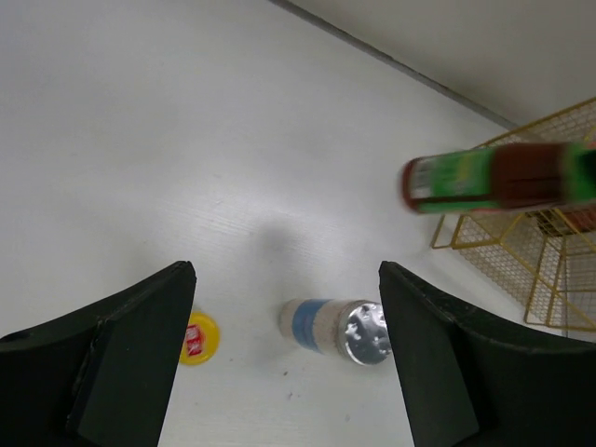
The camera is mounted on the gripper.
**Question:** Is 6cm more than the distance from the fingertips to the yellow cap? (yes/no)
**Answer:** No

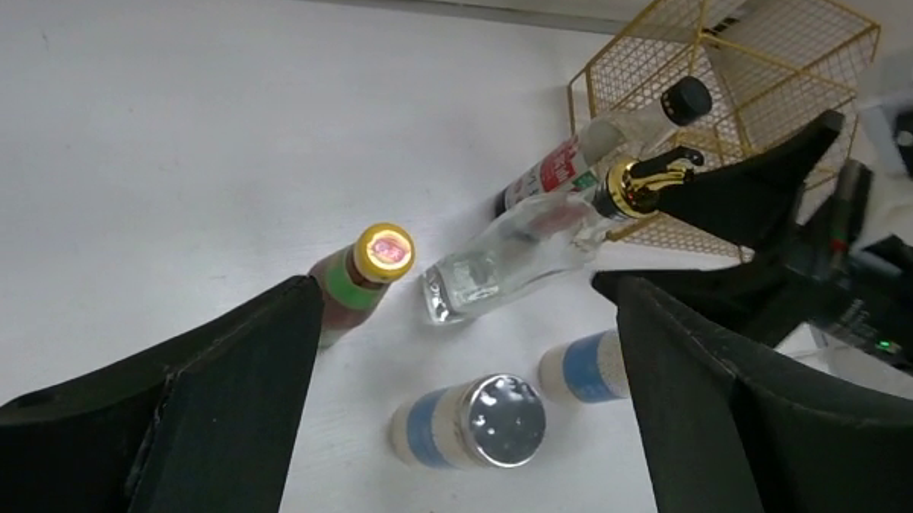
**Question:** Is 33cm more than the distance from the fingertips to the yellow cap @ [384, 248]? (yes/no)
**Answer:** Yes

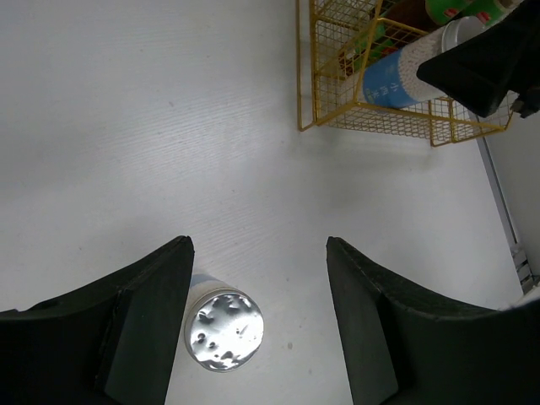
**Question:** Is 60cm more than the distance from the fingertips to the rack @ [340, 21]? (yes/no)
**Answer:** Yes

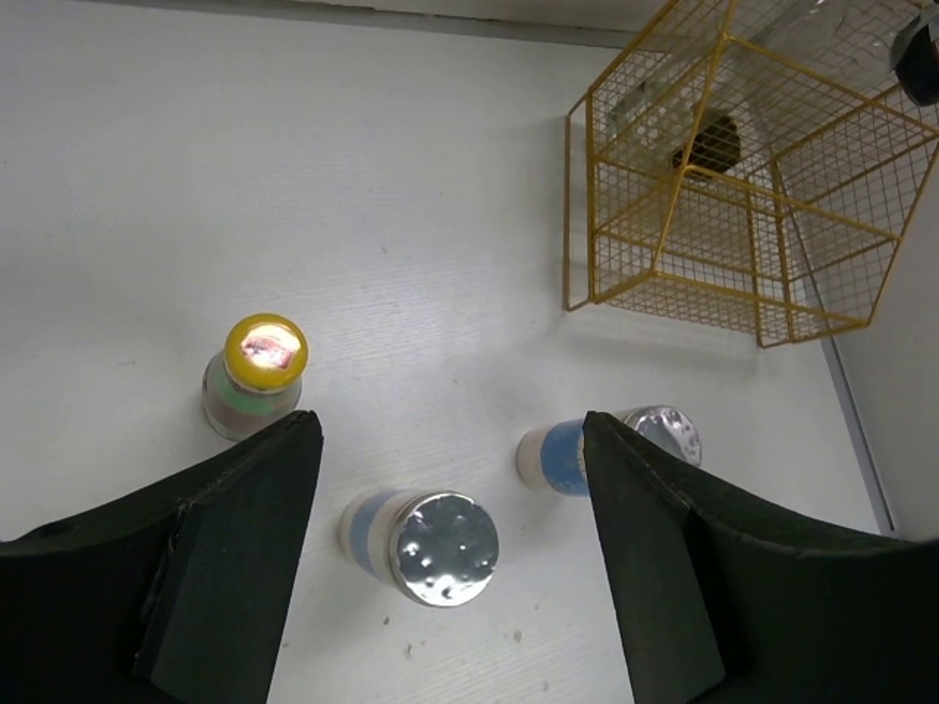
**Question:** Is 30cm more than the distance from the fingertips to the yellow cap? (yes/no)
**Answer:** Yes

